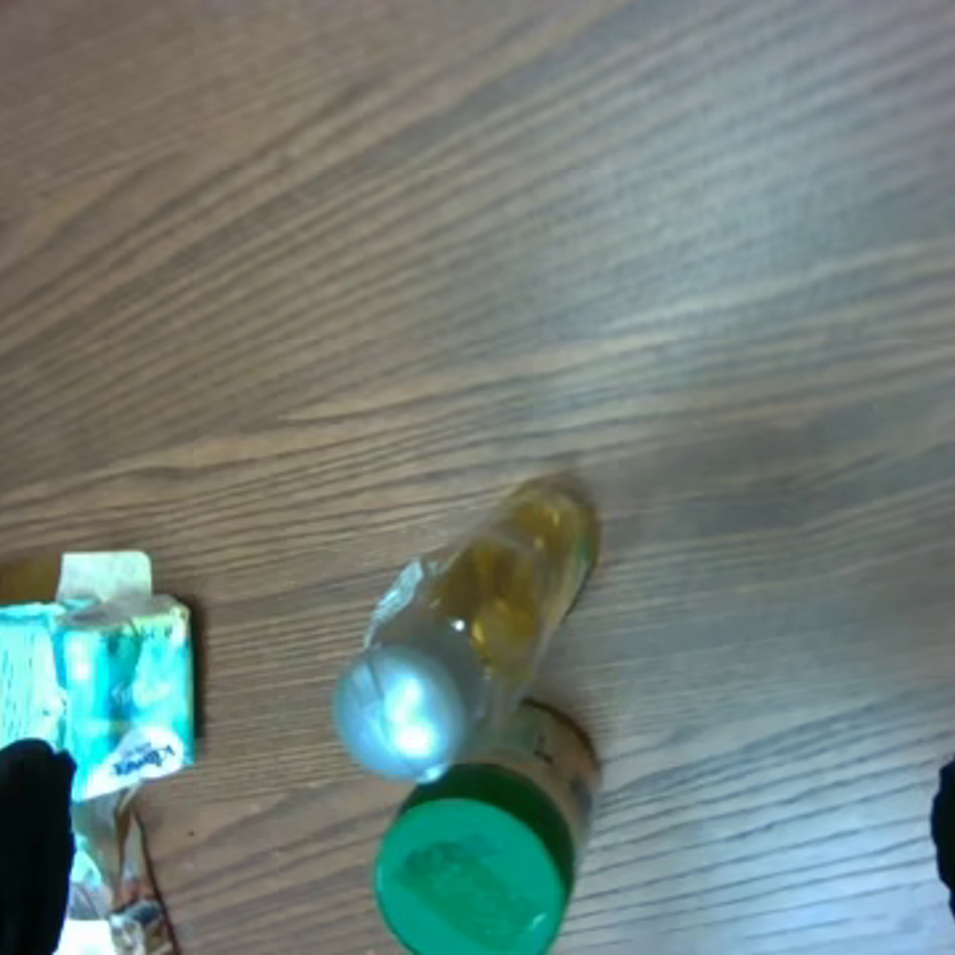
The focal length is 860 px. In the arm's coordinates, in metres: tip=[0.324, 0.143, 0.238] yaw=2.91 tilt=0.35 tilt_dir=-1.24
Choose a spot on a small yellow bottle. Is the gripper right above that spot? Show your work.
Small yellow bottle: at (470, 611)
Spot straight below the gripper: (651, 480)
Gap right in the image ≈ -0.036 m
Gap up in the image ≈ -0.016 m
Image right, in the arm's axes = (cos(yaw), sin(yaw)) = (cos(2.91), sin(2.91)) = (-0.973, 0.230)
Image up, in the arm's axes = (-sin(yaw), cos(yaw)) = (-0.230, -0.973)
Move = gap right × image right + gap up × image up = -0.036 × (-0.973, 0.230) + (-0.016) × (-0.230, -0.973) = (0.039, 0.007) m
New position = tip + move = (0.324, 0.143) + (0.039, 0.007) = (0.363, 0.150) m
Distance to move = √(0.039² + 0.007²) = 0.040 m
Lined up (within 0.02 m)? 0.040 ≥ 0.02, so no
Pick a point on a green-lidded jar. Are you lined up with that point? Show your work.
Green-lidded jar: at (476, 863)
Spot straight below the gripper: (651, 480)
Gap right in the image ≈ -0.049 m
Gap up in the image ≈ -0.115 m
Image right, in the arm's axes = (cos(yaw), sin(yaw)) = (cos(2.91), sin(2.91)) = (-0.973, 0.230)
Image up, in the arm's axes = (-sin(yaw), cos(yaw)) = (-0.230, -0.973)
Move = gap right × image right + gap up × image up = -0.049 × (-0.973, 0.230) + (-0.115) × (-0.230, -0.973) = (0.074, 0.101) m
New position = tip + move = (0.324, 0.143) + (0.074, 0.101) = (0.398, 0.244) m
Distance to move = √(0.074² + 0.101²) = 0.125 m
Lined up (within 0.02 m)? 0.125 ≥ 0.02, so no
